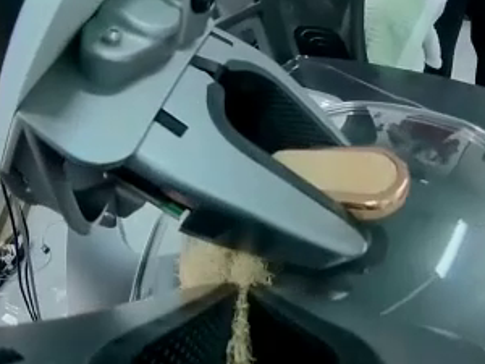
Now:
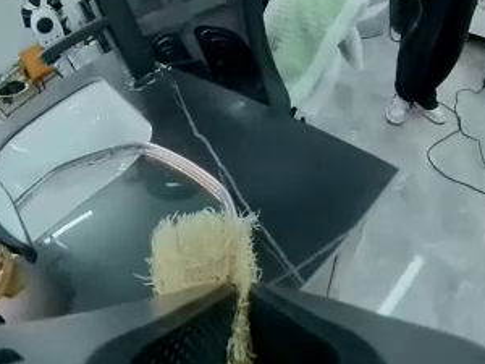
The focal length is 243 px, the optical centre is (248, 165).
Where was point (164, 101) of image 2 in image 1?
[329, 78]
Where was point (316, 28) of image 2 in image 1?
[401, 27]
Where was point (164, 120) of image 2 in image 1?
[346, 91]
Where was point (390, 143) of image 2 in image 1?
hidden
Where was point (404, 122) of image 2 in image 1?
hidden
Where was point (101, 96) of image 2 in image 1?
hidden
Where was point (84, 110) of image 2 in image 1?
hidden
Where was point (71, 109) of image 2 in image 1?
hidden
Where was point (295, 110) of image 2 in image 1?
hidden
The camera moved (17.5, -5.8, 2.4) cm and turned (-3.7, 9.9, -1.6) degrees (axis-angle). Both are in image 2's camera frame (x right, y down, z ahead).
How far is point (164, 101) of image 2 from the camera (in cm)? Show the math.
Same point in image 1: (329, 78)
Lens distortion: too large to triangulate
Estimated depth ~ 31.3 cm
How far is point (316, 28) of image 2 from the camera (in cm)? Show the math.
Same point in image 1: (401, 27)
Lens distortion: too large to triangulate
Estimated depth ~ 62.5 cm
